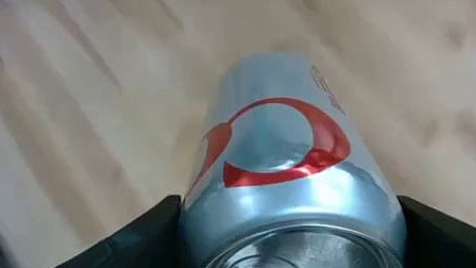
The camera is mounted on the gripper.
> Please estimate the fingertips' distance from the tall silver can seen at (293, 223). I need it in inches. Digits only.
1.2
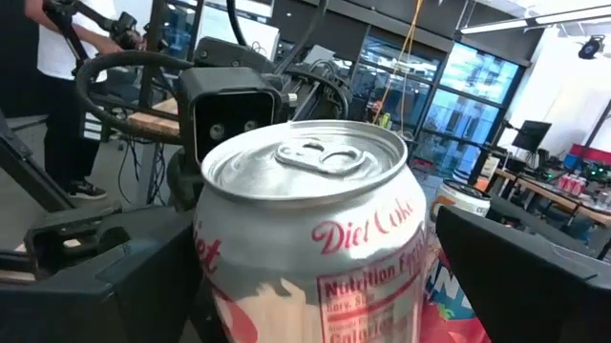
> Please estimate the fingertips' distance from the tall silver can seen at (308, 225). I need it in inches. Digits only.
1.8
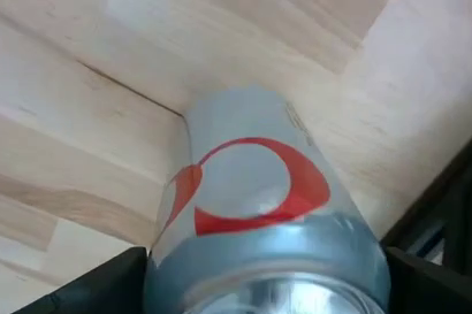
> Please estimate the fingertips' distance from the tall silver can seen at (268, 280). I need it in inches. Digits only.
1.3
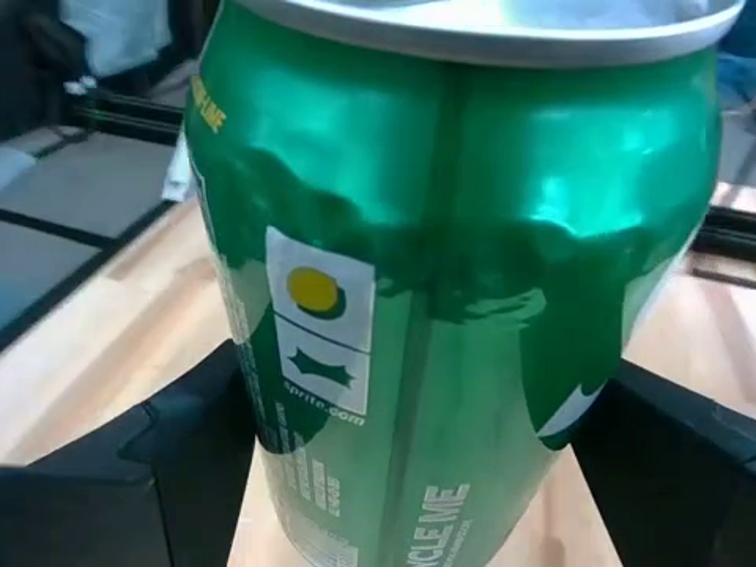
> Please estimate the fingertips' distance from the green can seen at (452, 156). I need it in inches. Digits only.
2.6
